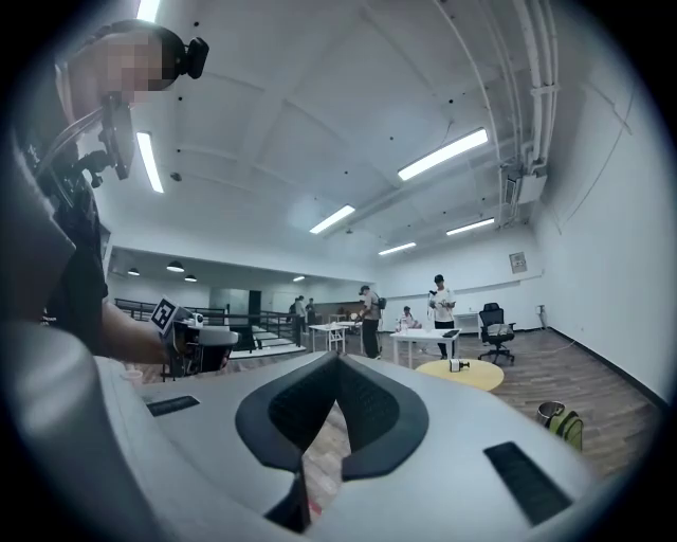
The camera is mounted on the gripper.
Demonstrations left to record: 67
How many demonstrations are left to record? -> 67 demonstrations
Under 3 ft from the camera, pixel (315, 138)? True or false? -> False
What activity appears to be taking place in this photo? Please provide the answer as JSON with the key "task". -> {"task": "operating hand-held grippers in a large indoor room"}
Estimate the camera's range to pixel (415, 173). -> 6.3 ft
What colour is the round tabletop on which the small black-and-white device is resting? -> Yellow
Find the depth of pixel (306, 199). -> 13.0 ft
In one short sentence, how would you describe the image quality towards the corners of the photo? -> The corners are darkened by the circular edge of a fisheye view.
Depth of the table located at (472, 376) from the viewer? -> 2.4 ft
